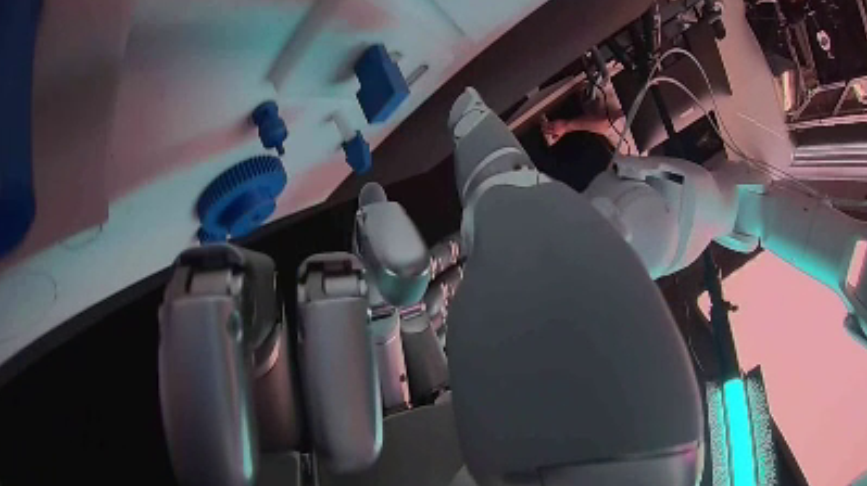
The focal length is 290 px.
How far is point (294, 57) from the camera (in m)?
0.098
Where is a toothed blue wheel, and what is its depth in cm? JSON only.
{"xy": [242, 198], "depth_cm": 14.6}
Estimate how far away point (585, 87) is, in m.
1.435
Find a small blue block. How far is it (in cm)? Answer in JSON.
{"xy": [383, 85], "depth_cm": 12.2}
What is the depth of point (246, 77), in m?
0.092
